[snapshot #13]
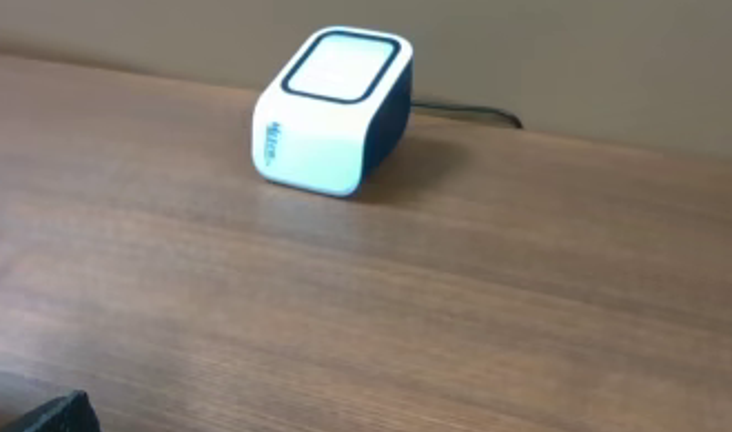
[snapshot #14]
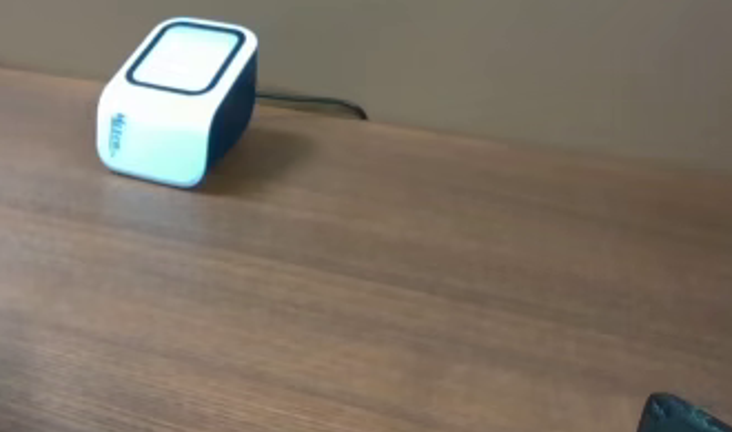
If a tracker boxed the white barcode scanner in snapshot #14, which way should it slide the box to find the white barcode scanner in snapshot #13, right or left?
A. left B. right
B. right
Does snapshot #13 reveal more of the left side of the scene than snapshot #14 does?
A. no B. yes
B. yes
